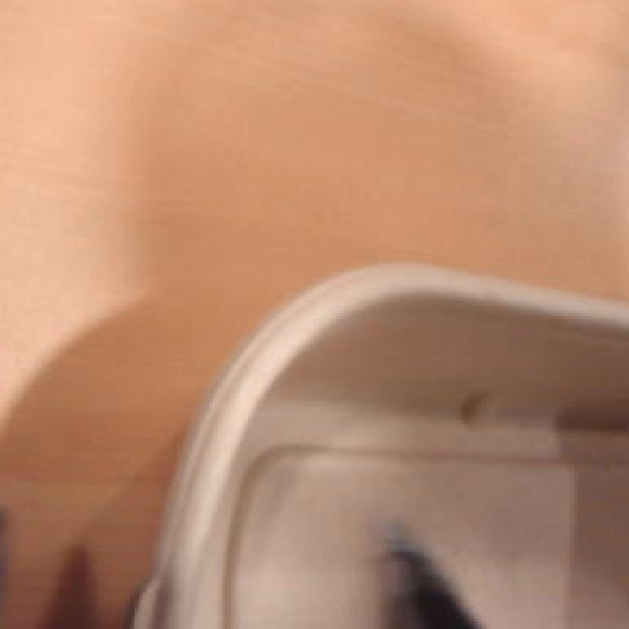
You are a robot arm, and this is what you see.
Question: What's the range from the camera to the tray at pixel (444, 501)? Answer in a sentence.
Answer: The scene depth at the tray at pixel (444, 501) is 6.6 in.

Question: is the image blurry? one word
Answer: yes

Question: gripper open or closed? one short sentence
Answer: Can't tell, the gripper jaws aren't clearly visible in this view.

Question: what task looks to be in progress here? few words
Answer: unclear, maybe reaching into a container

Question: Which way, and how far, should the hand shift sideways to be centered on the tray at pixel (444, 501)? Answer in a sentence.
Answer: The sideways correction needed to align the end effector with the tray at pixel (444, 501) is 2.0 in to the right.

